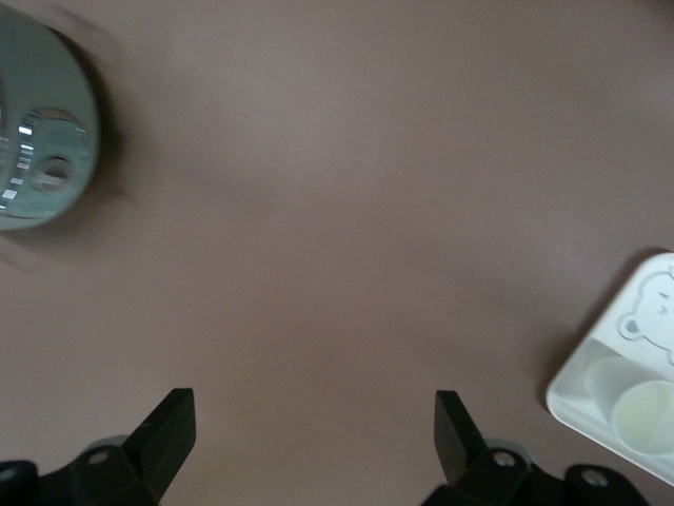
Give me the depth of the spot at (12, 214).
41.7 cm
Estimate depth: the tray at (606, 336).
44.6 cm
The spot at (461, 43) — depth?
42.2 cm
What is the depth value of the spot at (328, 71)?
44.4 cm
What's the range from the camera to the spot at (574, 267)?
44.3 cm
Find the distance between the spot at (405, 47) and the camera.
43.0 cm
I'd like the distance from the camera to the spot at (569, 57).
41.1 cm
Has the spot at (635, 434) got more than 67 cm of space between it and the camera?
no
